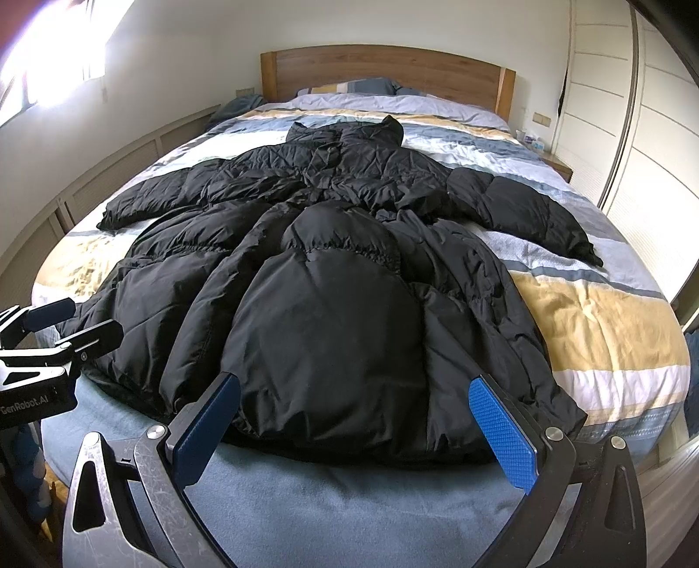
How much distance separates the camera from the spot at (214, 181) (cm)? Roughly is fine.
45 cm
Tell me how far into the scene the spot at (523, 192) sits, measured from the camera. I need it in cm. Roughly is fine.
43 cm
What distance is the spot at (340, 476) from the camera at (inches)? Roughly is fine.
6 in
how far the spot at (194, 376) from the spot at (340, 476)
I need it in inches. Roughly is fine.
5 in
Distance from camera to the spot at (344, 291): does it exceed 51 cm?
no
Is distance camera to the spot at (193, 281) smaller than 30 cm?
yes
